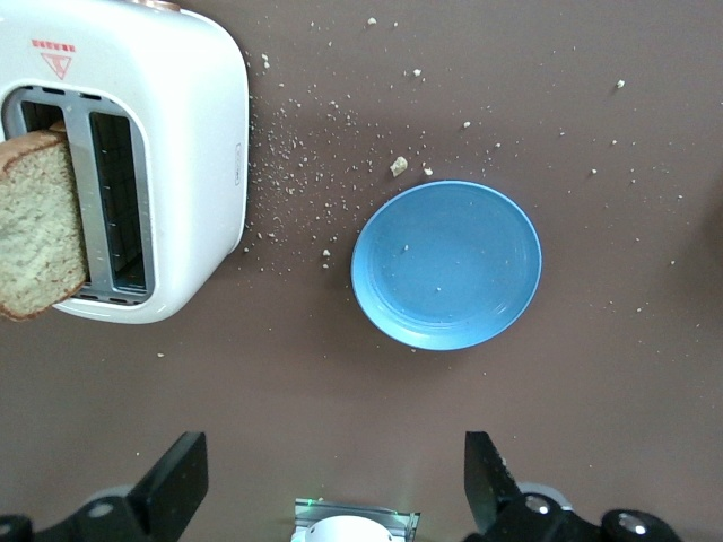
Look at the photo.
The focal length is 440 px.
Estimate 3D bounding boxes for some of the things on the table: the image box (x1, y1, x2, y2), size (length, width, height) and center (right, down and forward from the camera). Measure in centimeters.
- blue plate: [351, 181, 541, 350]; [19.2, 18.9, 2.1]; [8.9, -0.2, 47.1] cm

